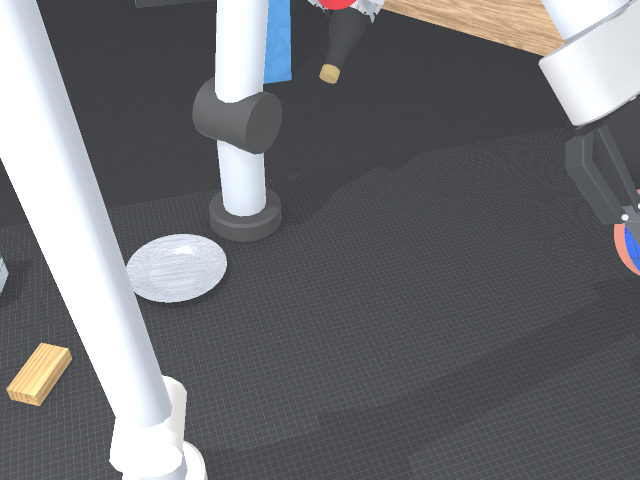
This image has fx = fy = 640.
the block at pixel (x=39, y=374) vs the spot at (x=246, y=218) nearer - The block at pixel (x=39, y=374)
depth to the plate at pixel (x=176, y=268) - 92 centimetres
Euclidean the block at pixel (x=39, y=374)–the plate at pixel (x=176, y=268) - 24 centimetres
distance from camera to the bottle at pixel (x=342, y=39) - 103 centimetres
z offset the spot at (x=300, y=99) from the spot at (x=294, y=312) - 173 centimetres
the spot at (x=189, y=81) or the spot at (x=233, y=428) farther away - The spot at (x=189, y=81)
